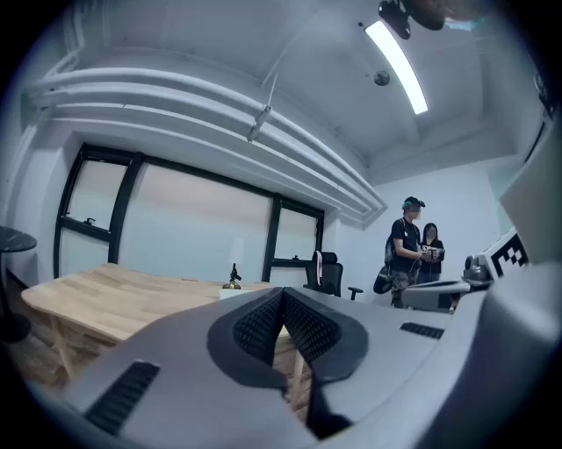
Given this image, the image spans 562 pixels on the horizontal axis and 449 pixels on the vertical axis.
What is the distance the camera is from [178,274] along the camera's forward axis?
1.062 meters

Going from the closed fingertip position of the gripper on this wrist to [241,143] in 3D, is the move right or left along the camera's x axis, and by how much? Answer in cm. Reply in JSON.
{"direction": "left", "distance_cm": 38.6}

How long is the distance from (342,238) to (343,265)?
44.1cm

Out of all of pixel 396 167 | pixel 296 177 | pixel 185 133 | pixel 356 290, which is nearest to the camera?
pixel 185 133

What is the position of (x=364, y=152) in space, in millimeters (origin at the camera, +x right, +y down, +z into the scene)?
(1718, -1514, 2276)

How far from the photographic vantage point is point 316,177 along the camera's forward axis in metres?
1.565

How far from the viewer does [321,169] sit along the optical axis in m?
1.351

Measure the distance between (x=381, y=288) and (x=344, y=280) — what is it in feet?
2.185

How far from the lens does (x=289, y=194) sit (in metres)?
1.661

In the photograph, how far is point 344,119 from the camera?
169.3 centimetres

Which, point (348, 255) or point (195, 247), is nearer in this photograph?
point (195, 247)

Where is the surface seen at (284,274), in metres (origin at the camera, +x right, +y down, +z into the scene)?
(0.032, 0.658, 1.684)

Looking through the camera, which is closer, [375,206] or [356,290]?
[356,290]

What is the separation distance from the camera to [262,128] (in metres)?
0.940

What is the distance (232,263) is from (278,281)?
65.0 cm

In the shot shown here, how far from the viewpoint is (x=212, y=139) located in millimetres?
1025

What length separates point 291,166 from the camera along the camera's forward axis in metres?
1.405

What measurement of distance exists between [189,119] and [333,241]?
2.163 meters

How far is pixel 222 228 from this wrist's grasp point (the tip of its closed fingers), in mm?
1393

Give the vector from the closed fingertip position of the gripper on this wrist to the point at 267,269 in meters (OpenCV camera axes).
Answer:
(-0.174, 0.468, 1.387)

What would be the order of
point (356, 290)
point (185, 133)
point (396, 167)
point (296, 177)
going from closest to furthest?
1. point (185, 133)
2. point (356, 290)
3. point (296, 177)
4. point (396, 167)

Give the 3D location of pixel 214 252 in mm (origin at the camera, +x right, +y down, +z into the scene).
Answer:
(-696, 281, 1281)

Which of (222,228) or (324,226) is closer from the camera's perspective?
(222,228)

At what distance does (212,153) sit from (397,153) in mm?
3095

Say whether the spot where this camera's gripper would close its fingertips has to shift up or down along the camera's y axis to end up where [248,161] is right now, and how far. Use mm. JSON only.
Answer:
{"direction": "up", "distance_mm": 685}

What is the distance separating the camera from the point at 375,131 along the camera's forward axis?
1754mm

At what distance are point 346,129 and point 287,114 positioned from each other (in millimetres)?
1116
